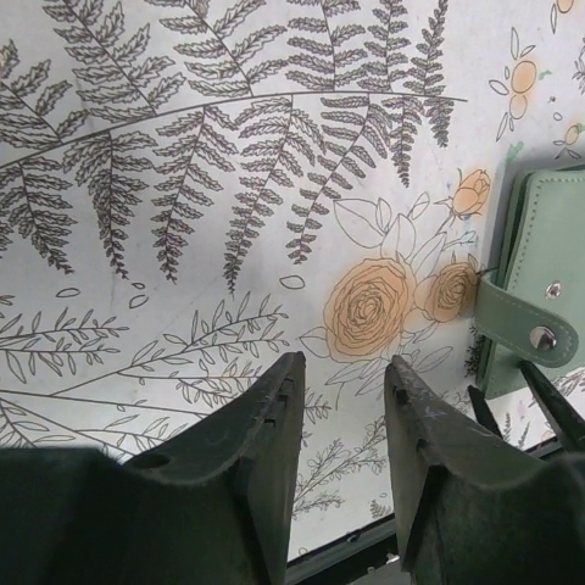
Reading the image from its top edge downward, does the wallet at (572, 204) come before the strap at (507, 319)?

yes

Suppose the photo fades out column by column, beginning on the left. Is the strap at (507, 319) gone before the middle of the picture?

no

When a scanner sweeps this picture from top to bottom, does it reach the strap at (507, 319) later than the wallet at (572, 204)?

yes

